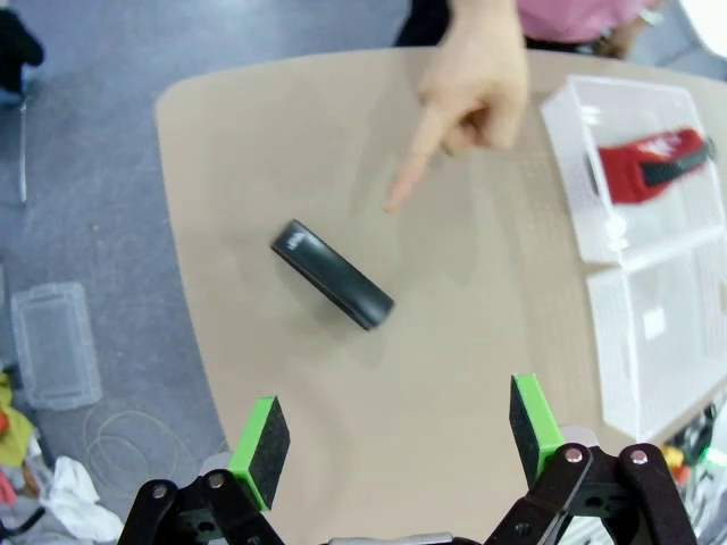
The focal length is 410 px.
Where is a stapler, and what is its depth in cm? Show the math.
Location: (332, 274)
Edges: (280, 231), (385, 320)
Span in pixels = sqrt((385 - 280)^2 + (320 - 231)^2) = 138 px
True span: about 11.4 cm
Depth = focal length * true span / span in pixels = 410 * 11.4 / 138 = 33.9 cm
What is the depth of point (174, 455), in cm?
114.0
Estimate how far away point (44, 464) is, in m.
0.95
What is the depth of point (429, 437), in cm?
40.2
